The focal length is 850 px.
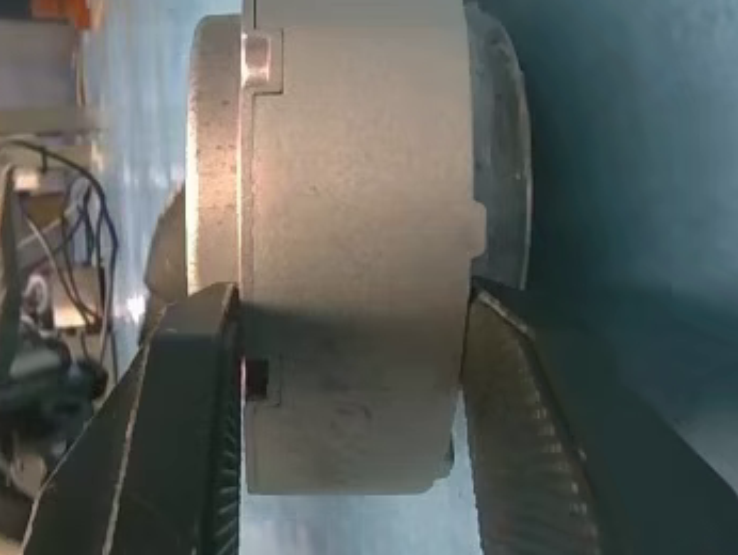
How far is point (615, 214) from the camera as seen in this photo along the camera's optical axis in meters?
0.116

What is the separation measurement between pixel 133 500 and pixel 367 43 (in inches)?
2.13

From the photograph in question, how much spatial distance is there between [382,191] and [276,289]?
0.61 inches

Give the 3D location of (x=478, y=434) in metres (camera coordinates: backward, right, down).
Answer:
(-0.094, 0.011, 0.017)

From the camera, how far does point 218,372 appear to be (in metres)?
0.077

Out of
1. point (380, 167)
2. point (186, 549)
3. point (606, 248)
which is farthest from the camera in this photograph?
point (606, 248)

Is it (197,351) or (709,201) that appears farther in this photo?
(709,201)

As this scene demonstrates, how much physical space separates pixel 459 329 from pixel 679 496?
30 mm

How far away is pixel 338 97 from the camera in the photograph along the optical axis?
0.299ft

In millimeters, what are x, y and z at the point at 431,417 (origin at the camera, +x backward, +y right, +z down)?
(-100, 7, 16)

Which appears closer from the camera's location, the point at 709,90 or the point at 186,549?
the point at 186,549

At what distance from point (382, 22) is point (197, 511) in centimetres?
5.6

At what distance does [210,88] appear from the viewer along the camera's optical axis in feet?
0.346

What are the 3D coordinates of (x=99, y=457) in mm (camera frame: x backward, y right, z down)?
(-70, -23, 15)

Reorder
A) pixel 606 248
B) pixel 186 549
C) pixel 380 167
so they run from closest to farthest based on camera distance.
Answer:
pixel 186 549, pixel 380 167, pixel 606 248

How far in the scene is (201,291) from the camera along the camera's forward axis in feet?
0.304

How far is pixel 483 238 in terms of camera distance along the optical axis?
3.61 inches

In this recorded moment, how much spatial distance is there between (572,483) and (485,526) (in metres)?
0.026

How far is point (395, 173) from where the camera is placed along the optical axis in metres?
0.090

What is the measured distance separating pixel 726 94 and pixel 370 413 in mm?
53

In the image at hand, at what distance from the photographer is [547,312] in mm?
87

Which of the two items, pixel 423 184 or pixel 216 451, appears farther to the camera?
pixel 423 184

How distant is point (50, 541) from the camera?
0.064 m
